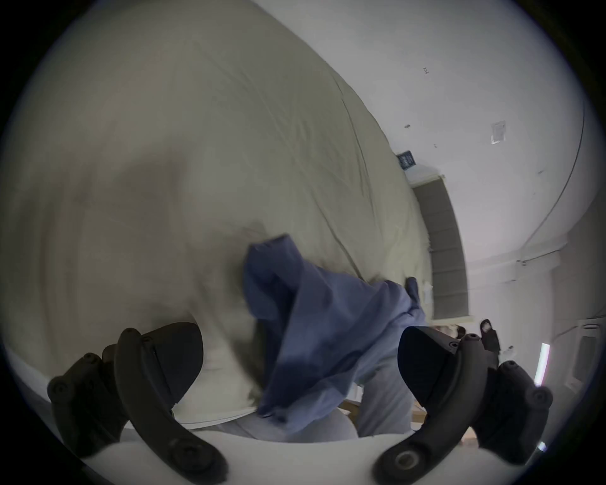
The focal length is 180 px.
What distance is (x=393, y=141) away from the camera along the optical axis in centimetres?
105.1

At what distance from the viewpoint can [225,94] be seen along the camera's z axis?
12.6 cm

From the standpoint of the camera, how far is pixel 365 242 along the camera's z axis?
27.3 cm

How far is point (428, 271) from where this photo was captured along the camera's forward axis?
0.968 metres

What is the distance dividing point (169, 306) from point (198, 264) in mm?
31

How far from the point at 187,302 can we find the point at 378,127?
1.145 meters

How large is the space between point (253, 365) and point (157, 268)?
91mm

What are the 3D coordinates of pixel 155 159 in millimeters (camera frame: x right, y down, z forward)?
(-96, -54, 81)

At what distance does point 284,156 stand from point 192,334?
0.562ft

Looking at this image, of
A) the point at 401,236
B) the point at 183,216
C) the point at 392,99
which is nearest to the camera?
the point at 183,216

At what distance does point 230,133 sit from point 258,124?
40 mm

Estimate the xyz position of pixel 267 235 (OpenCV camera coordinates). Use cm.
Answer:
(-2.8, -0.6, 14.0)

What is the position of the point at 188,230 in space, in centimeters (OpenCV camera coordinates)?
(-7.0, -0.7, 9.5)

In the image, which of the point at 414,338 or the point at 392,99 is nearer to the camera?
the point at 414,338

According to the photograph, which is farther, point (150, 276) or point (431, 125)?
point (431, 125)

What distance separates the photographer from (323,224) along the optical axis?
0.197 metres

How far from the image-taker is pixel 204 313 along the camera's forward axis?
0.092 metres

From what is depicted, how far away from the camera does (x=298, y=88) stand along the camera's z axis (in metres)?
0.232

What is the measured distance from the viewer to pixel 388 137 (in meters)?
1.030

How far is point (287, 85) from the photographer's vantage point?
210 mm

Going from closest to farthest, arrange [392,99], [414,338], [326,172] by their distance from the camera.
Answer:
[414,338] < [326,172] < [392,99]

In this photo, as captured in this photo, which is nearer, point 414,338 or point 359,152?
point 414,338

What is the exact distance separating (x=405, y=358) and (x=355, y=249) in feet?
0.603
